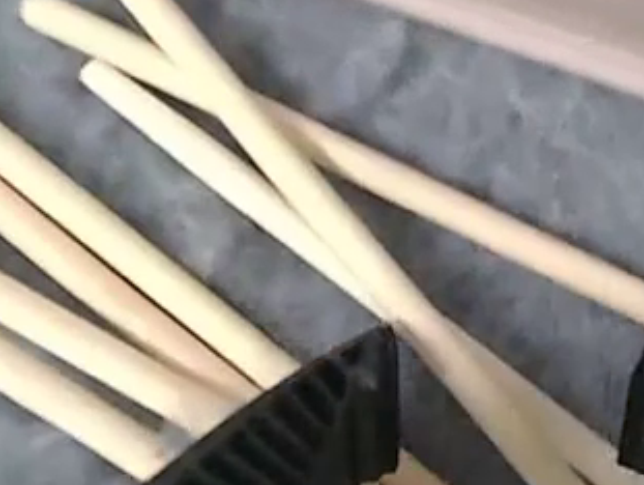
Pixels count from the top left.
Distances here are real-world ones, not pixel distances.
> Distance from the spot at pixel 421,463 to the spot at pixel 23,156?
7.1 cm
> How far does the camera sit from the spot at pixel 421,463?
13.4 cm
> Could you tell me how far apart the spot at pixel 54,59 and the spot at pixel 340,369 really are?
6.4 cm
